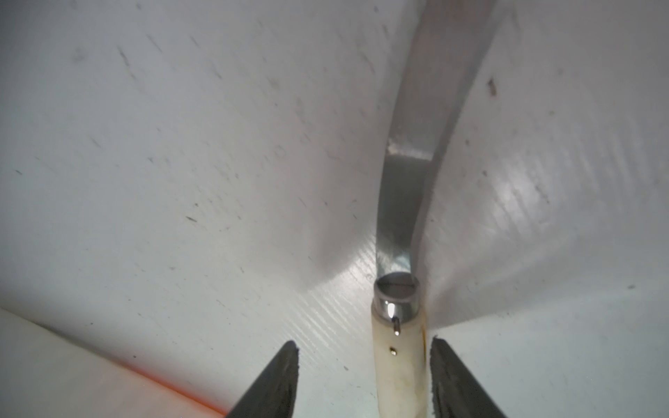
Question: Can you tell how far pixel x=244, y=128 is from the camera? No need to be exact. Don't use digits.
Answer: Eight centimetres

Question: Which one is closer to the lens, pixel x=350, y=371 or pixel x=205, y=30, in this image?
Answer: Pixel x=205, y=30

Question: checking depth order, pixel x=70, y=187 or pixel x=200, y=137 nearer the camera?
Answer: Pixel x=200, y=137

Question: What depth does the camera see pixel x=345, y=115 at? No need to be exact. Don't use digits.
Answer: Seven centimetres

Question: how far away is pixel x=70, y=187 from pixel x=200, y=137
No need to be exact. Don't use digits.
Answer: Eight centimetres

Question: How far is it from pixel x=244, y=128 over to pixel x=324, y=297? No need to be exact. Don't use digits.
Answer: Seven centimetres

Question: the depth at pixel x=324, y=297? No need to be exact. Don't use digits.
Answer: Ten centimetres

